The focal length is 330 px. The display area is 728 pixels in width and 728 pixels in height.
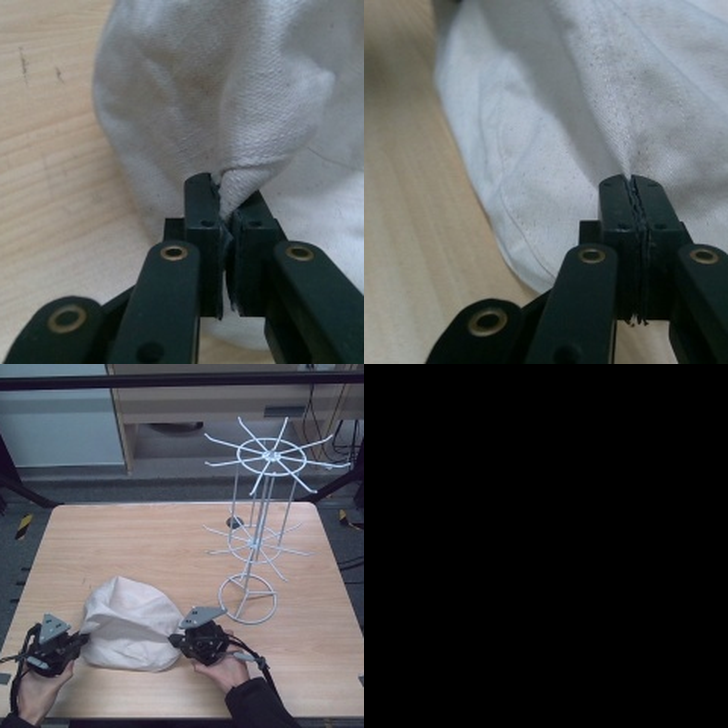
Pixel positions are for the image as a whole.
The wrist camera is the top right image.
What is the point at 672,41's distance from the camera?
0.506ft

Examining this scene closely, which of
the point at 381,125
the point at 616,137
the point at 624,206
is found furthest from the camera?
the point at 381,125

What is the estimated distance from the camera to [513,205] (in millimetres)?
144

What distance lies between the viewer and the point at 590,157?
0.131 meters

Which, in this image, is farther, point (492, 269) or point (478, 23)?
point (478, 23)

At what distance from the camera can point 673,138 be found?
0.122m

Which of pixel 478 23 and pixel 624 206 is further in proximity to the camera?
pixel 478 23

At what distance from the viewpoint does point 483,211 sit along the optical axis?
0.587 feet

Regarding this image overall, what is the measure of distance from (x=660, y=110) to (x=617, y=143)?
0.024 metres

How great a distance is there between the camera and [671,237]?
0.244ft

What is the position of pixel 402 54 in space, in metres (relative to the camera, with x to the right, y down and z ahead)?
(-0.109, -0.100, 0.275)

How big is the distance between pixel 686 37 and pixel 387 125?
19.1 cm

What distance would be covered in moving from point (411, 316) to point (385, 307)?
1.4 centimetres

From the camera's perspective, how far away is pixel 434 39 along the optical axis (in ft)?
0.906

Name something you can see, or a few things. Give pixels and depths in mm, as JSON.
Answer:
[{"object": "cap", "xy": [642, 97], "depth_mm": 121}]

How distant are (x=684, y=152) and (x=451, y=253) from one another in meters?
0.119

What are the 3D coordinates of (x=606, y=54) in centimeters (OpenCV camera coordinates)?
(2.2, -4.8, 12.0)

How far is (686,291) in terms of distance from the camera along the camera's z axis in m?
0.062
